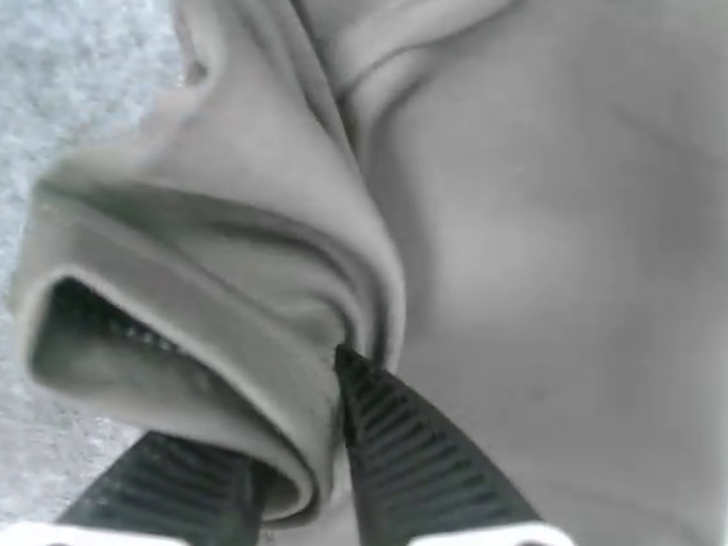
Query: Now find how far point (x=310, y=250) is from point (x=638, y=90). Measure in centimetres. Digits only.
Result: 7.8
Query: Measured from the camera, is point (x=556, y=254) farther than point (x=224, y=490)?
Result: Yes.
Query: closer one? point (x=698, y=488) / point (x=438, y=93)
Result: point (x=438, y=93)
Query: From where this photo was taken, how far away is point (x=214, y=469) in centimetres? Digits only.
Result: 9.1
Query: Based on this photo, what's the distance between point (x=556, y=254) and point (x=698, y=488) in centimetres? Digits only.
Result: 8.5
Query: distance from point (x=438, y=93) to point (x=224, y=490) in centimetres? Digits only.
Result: 8.7
